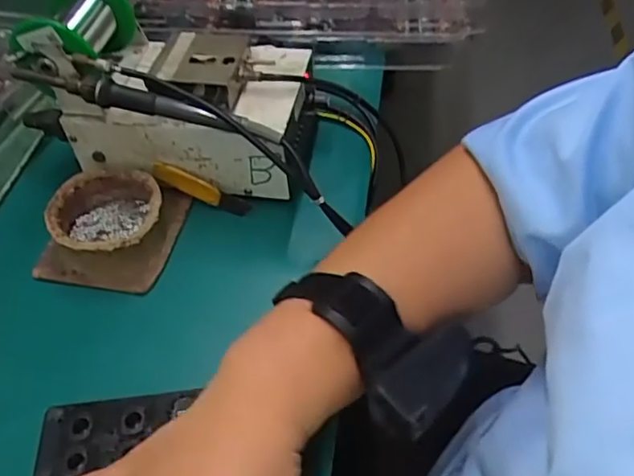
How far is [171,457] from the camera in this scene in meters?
0.279

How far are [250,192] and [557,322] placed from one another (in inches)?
11.02

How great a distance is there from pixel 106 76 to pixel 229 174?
4.47 inches

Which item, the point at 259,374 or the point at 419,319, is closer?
the point at 259,374

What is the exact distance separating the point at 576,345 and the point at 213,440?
0.538 feet

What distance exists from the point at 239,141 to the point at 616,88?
0.246 m

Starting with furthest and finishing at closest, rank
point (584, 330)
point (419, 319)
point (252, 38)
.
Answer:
point (252, 38)
point (419, 319)
point (584, 330)

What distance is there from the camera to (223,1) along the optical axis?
2.047 feet

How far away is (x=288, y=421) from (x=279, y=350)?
0.037 metres

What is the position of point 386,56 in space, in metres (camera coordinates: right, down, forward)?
(0.066, -0.174, 0.581)

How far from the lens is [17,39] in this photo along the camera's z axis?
43.2cm

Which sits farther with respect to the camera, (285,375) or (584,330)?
(285,375)

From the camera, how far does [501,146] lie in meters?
0.359

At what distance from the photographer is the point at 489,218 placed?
34.2 centimetres

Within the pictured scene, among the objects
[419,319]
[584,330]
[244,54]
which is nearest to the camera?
[584,330]

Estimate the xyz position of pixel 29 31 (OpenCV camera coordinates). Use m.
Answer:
(-0.206, -0.147, 0.424)

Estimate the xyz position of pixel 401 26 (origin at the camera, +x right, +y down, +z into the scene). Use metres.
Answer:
(0.082, -0.205, 0.590)

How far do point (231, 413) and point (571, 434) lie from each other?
151 mm

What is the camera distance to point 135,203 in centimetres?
48.7

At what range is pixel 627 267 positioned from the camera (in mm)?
218

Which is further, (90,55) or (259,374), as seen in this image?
(90,55)

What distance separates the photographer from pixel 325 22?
617mm

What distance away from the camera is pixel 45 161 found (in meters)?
0.522
